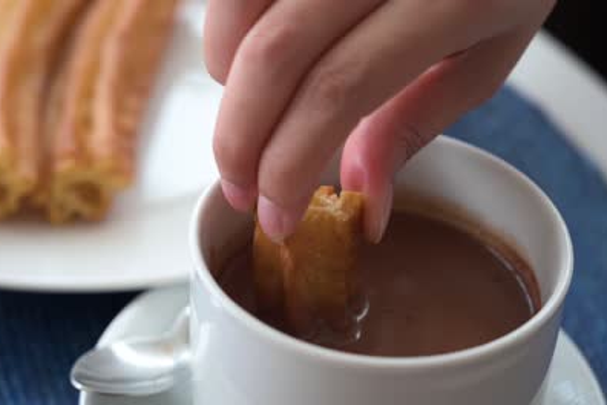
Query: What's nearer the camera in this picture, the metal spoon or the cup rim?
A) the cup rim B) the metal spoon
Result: A
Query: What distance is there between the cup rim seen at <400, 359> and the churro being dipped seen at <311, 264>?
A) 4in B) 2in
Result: B
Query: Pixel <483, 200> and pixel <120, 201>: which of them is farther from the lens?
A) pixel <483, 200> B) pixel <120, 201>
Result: B
